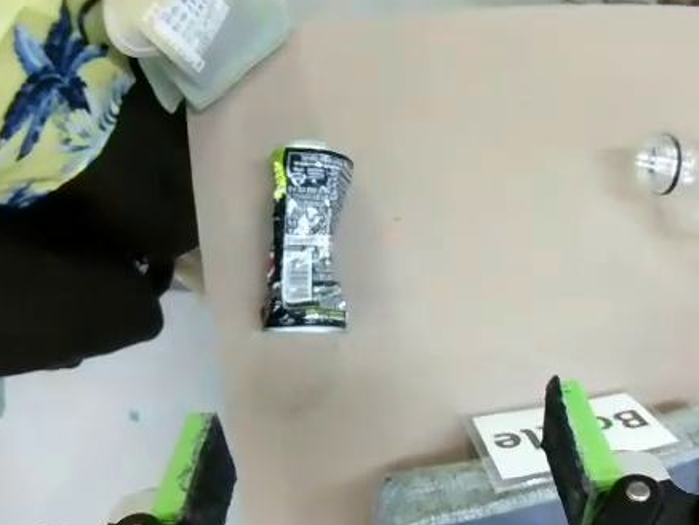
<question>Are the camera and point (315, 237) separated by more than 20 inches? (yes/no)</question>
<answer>No.</answer>
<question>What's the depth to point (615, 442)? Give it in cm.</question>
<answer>About 29.9 centimetres.</answer>
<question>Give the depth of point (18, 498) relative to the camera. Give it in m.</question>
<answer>Somewhere near 1.147 metres.</answer>
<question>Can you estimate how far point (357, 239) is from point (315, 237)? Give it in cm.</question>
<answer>Around 5.0 centimetres, point to point.</answer>
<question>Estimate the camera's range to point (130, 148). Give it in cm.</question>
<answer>Point (130, 148) sits about 39.9 centimetres away.</answer>
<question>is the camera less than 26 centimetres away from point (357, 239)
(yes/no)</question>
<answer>No.</answer>
